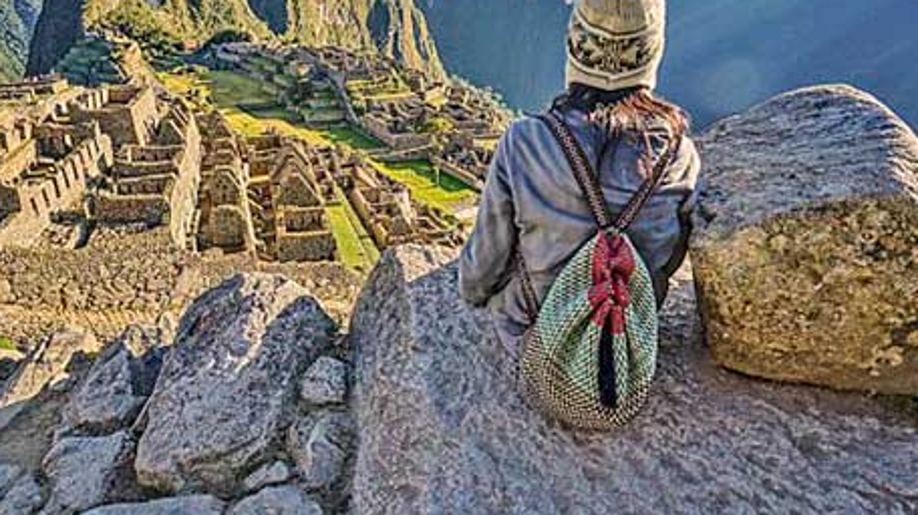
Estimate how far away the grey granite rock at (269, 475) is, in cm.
290.8
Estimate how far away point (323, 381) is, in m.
3.36
